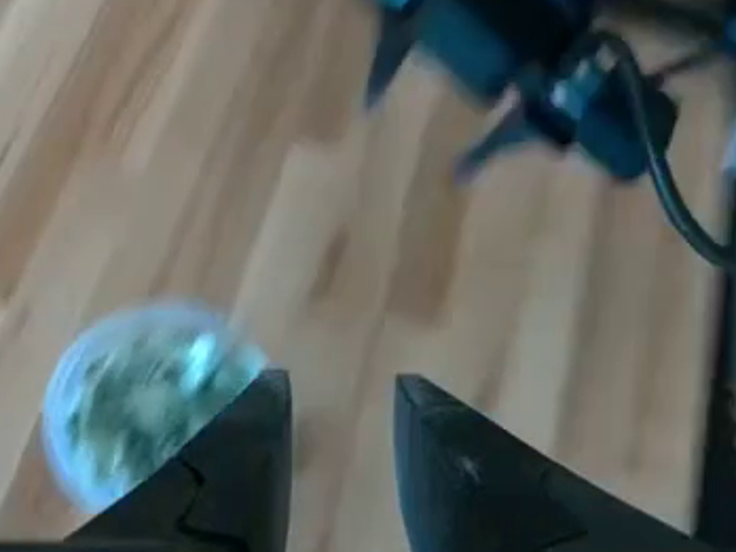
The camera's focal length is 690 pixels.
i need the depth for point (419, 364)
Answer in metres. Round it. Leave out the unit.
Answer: 0.44
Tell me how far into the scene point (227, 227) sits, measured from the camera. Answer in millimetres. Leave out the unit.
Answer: 443
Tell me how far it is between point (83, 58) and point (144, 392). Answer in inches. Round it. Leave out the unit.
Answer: 10
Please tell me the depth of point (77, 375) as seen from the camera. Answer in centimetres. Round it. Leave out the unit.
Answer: 31
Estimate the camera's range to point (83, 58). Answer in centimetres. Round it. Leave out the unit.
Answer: 46
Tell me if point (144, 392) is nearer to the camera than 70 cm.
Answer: Yes
